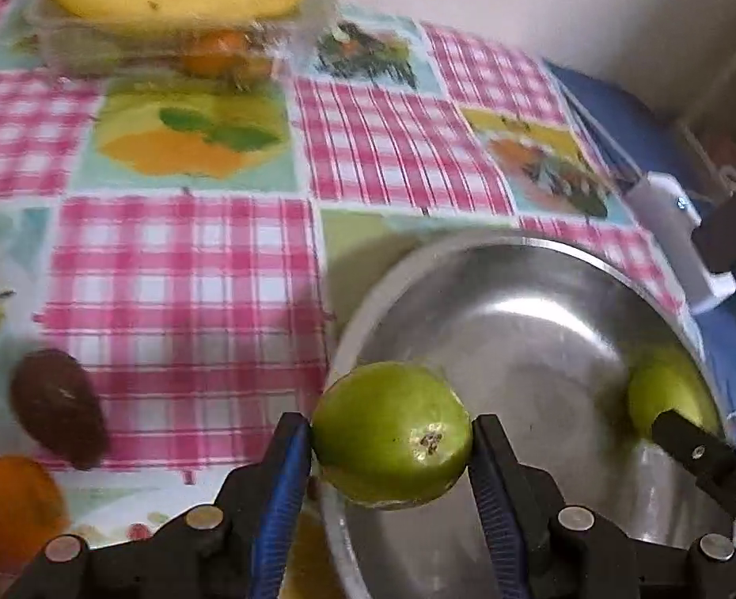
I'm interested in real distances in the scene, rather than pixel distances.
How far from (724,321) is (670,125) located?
329mm

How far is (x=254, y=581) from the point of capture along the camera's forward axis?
6.5cm

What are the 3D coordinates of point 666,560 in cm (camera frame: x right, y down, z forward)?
(5.0, 4.4, 6.2)

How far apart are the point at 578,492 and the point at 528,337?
84mm

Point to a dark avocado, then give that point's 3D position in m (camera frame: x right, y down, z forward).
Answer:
(59, 406), at (-0.103, 0.035, 0.136)

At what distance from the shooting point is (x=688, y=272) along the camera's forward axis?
0.31 meters

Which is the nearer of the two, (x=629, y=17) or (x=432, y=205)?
(x=432, y=205)

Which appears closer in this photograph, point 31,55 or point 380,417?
point 380,417

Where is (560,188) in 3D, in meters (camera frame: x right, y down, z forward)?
(0.133, -0.077, 0.312)

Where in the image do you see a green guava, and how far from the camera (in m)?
(391,433), 0.102 m

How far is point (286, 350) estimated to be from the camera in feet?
0.66

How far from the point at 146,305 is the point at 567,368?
209 millimetres

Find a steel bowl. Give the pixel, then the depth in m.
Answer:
(376, 295), 0.190 m

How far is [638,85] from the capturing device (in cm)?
49.8

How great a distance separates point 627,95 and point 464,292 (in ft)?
1.52

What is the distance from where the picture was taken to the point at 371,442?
102 millimetres

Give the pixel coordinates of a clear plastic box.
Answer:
(185, 48)

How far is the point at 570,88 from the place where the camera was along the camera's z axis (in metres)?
0.44

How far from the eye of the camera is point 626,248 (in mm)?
302

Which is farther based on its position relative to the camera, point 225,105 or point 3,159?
point 225,105

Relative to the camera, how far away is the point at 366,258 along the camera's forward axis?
0.23m
